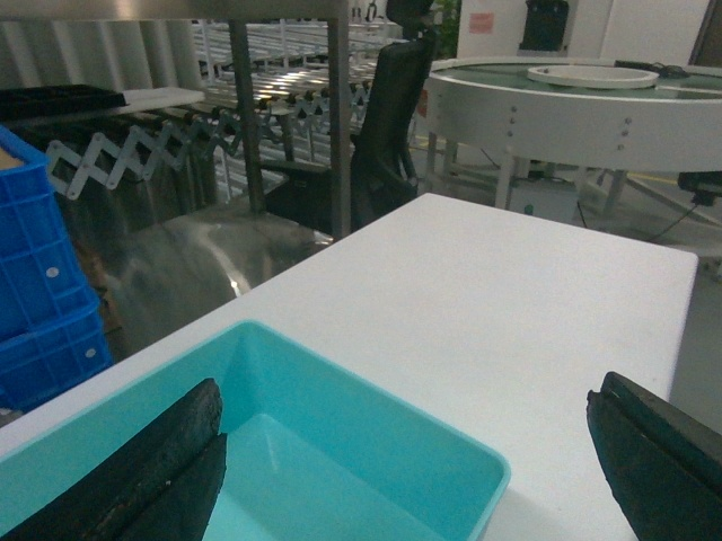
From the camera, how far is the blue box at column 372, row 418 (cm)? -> About 31.8cm
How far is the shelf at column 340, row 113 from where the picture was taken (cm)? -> About 113.1cm
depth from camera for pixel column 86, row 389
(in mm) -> About 458mm
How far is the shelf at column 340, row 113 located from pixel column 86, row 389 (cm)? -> About 88.1cm
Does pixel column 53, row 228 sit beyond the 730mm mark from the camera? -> No
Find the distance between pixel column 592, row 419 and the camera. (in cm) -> About 10.5cm
